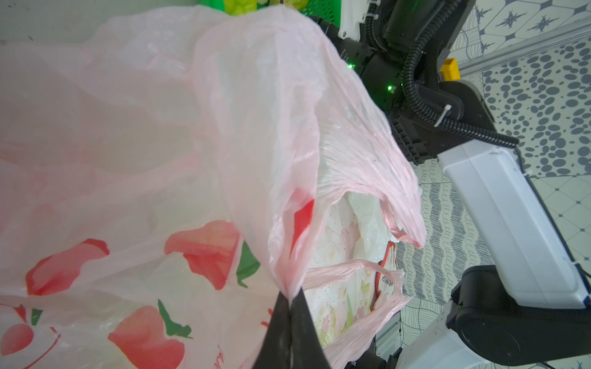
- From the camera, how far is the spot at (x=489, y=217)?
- That's 222 millimetres.
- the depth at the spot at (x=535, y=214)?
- 203 millimetres, roughly.
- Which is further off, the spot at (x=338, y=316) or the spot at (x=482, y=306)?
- The spot at (x=338, y=316) is more distant.
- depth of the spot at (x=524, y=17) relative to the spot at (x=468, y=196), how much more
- 282 millimetres.
